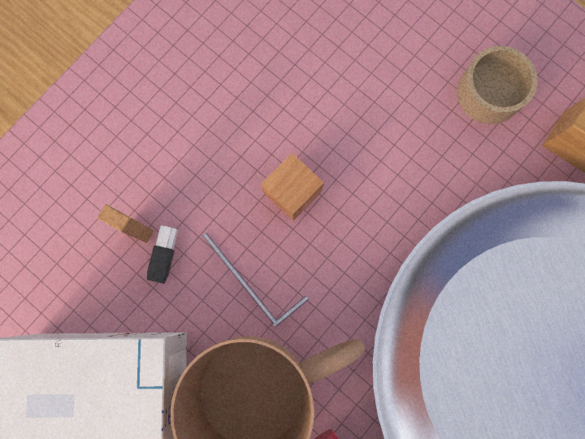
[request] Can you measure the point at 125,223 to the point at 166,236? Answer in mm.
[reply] 53
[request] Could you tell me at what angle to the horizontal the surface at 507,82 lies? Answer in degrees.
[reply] 0
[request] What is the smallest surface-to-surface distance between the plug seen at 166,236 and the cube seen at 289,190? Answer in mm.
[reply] 68
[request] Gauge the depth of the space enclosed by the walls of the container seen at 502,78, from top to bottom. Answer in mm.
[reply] 20
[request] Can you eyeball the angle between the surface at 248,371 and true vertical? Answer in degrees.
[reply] 90
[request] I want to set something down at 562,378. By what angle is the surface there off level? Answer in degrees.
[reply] 0
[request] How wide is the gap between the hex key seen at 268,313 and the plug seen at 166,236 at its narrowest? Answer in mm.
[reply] 18
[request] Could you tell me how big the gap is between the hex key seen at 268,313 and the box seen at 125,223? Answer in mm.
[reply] 36
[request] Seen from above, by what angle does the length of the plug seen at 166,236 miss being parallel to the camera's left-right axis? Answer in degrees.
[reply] 78
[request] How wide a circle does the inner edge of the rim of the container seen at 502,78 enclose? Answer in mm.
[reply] 42
